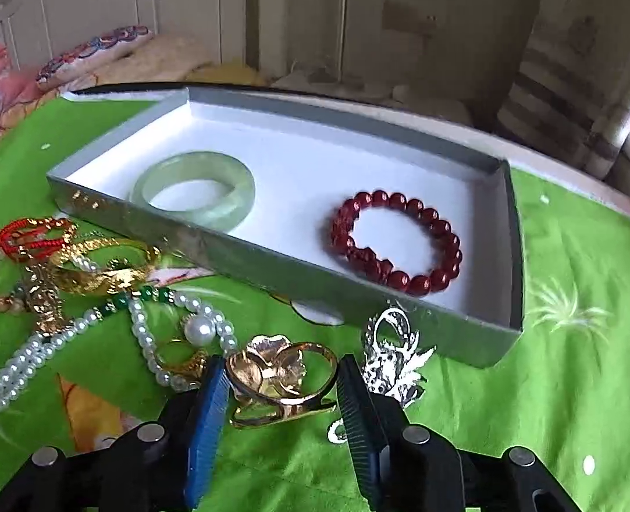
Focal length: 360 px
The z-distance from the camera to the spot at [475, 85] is 850 mm.
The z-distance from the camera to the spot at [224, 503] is 102 mm.
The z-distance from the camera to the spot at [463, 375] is 148 mm.
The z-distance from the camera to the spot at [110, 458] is 56 mm.
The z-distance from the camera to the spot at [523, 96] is 575 mm.
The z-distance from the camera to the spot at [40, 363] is 126 mm.
